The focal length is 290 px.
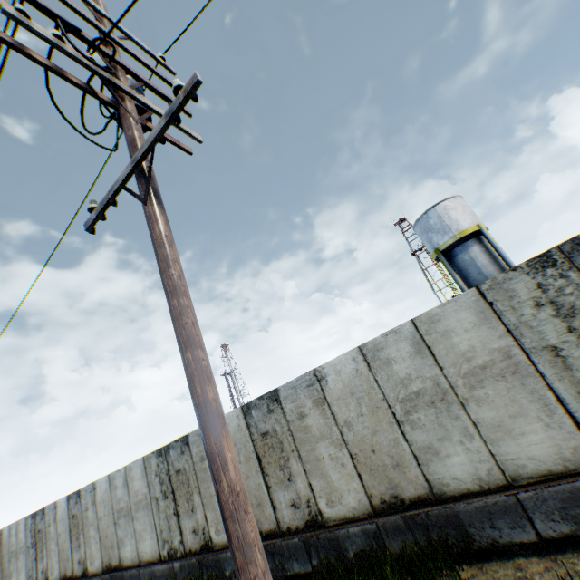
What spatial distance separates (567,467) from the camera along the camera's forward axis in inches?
165

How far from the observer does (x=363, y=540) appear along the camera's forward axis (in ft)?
18.2

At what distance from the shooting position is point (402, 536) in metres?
5.21

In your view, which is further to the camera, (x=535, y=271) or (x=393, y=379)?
(x=393, y=379)

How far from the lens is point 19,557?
14312 millimetres

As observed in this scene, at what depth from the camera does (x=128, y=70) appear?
4059 mm

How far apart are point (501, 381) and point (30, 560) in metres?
21.2

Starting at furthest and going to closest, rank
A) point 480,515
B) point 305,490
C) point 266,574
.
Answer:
point 305,490
point 480,515
point 266,574

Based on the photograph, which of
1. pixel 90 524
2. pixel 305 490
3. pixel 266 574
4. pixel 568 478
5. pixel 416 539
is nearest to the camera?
pixel 266 574

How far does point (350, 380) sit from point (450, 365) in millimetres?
1942

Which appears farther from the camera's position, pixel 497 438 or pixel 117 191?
pixel 497 438

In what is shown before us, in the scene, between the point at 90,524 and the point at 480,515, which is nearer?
the point at 480,515

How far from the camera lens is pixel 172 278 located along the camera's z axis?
8.82 feet

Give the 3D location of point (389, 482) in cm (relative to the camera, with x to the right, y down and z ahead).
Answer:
(187, 363, 547)

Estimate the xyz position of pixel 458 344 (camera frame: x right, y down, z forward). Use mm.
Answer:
(2966, 967, 5117)

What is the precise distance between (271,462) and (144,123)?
727cm

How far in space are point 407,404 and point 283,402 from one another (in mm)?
2867

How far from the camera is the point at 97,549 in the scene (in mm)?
10609

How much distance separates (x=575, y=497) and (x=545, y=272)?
323 cm

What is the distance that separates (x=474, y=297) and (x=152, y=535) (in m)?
11.3

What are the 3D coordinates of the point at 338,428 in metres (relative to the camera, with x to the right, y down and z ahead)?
(1.03, 2.93, 6.14)

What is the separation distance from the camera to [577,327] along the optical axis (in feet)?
14.1

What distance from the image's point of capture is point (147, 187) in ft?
10.0
